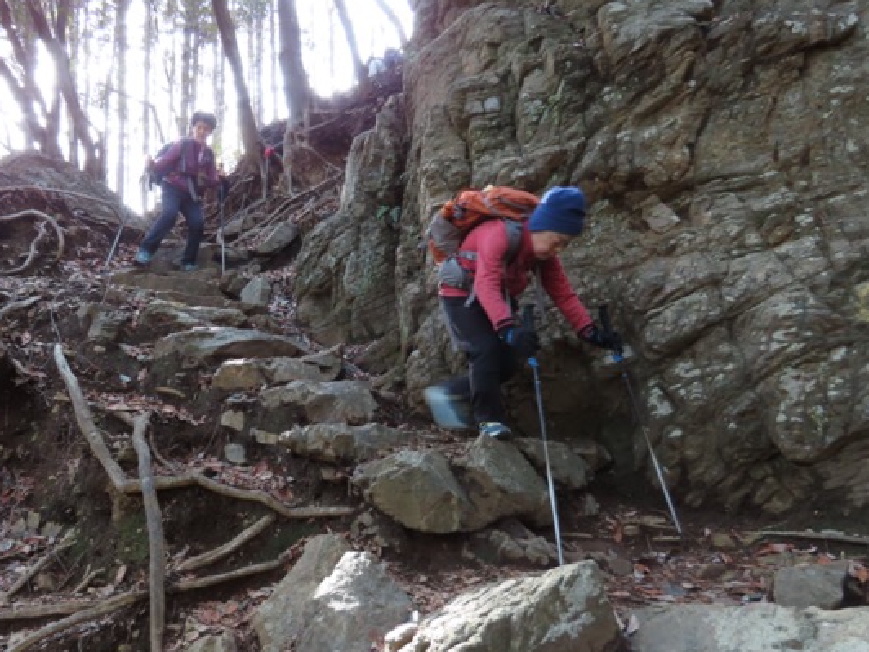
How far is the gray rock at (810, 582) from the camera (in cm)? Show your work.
Endpoints: (772, 586), (846, 586)
Physical size: about 39.4 cm
Size in the image = 846 - 772 = 74 px
Focal length: about 640 px
Depth = focal length * physical size / size in the image = 640 * 39.4 / 74 = 340.8 cm
